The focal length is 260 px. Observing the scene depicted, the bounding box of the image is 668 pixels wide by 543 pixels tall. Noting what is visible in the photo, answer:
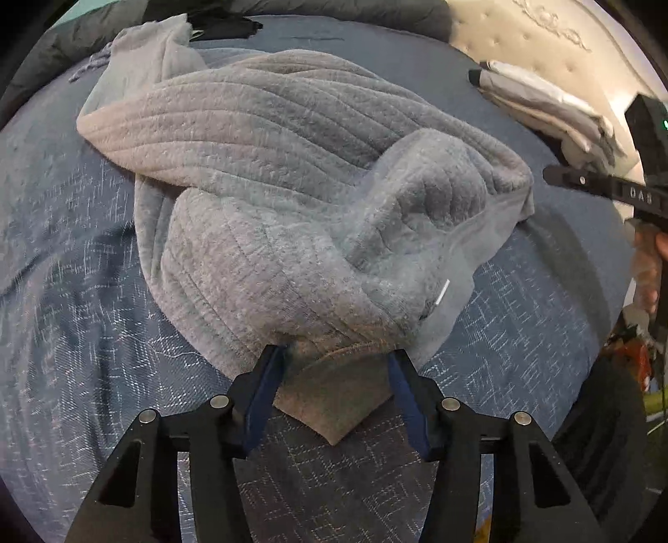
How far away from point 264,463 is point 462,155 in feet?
0.67

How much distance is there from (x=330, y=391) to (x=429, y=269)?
0.231ft

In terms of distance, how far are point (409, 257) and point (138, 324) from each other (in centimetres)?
14.3

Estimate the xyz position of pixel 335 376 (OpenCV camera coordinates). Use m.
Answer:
(0.000, 0.036, 0.097)

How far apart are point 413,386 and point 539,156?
1.632 feet

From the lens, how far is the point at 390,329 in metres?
0.09

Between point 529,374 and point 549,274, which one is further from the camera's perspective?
point 549,274

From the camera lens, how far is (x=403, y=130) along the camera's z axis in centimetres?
15.4

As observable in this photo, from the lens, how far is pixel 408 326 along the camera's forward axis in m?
0.10

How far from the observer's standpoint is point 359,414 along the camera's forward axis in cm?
10.5

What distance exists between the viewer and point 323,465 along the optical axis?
0.10 meters

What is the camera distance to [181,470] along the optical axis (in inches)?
3.21

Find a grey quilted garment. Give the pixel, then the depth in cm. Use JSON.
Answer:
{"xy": [292, 201], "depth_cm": 11.9}

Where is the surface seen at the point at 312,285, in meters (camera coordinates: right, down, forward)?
(-0.007, 0.000, 0.085)

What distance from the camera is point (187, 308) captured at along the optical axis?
0.319 ft

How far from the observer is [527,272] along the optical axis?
0.18m

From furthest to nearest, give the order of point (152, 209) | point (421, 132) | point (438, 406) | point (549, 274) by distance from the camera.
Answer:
1. point (549, 274)
2. point (421, 132)
3. point (152, 209)
4. point (438, 406)

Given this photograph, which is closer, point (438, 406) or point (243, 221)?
point (438, 406)
